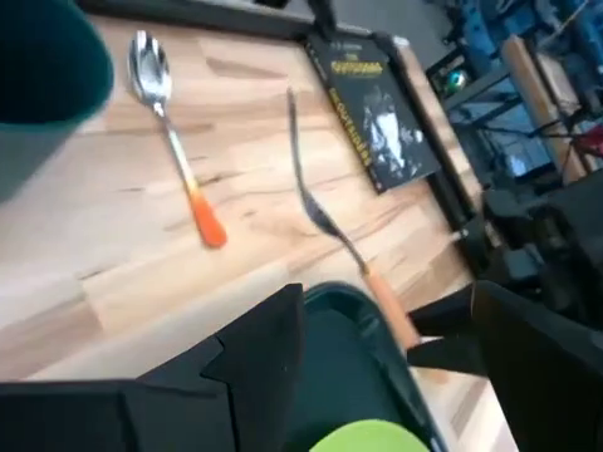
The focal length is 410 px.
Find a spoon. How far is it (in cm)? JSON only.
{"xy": [150, 75], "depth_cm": 30.7}
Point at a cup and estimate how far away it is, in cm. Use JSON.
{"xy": [27, 57], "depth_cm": 19.1}
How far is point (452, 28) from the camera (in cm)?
395.7
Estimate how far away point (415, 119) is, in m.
0.620
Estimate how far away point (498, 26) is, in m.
3.707
